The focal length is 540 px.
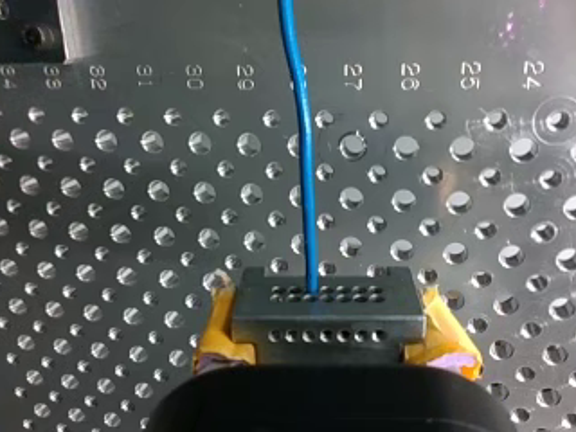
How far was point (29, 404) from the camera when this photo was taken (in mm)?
286

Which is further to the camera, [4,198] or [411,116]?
[4,198]

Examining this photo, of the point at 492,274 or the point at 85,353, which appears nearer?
the point at 492,274

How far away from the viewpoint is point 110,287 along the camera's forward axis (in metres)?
0.249

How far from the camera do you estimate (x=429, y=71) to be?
186 millimetres

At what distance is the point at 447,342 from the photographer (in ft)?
0.364

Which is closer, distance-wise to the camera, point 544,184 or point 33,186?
point 544,184

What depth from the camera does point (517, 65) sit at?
7.03 inches

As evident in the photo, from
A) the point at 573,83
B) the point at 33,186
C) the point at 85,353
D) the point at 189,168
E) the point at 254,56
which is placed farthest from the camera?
the point at 85,353

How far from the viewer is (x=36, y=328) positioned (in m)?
0.269

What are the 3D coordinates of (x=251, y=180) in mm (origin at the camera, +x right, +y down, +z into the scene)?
(-15, -14, 216)

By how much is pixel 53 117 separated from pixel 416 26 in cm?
14.8

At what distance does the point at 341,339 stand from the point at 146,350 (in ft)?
0.546

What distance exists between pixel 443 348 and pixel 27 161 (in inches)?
7.79

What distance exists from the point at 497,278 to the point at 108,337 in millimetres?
176

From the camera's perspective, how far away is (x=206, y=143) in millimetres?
215

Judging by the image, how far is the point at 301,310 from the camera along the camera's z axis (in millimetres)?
114

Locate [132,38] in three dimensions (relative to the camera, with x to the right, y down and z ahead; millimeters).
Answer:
(-58, -66, 209)

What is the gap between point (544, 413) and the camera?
21.6cm

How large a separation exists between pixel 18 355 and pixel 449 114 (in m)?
0.234

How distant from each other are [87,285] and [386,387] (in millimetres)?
203

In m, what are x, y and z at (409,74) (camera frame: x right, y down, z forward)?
(0.042, -0.049, 0.188)

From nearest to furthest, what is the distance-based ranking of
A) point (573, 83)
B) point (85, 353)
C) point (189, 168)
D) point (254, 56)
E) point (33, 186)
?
point (573, 83) < point (254, 56) < point (189, 168) < point (33, 186) < point (85, 353)
